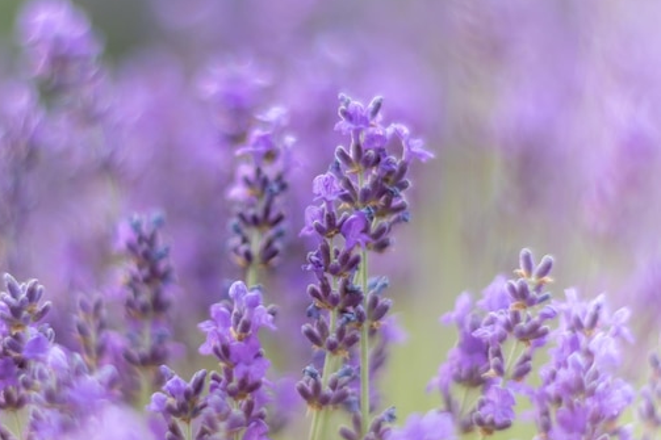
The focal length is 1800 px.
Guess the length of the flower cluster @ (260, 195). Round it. 5 cm.
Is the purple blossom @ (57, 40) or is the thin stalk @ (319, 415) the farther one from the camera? The purple blossom.
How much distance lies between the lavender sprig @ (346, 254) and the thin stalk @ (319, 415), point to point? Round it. 4 cm.
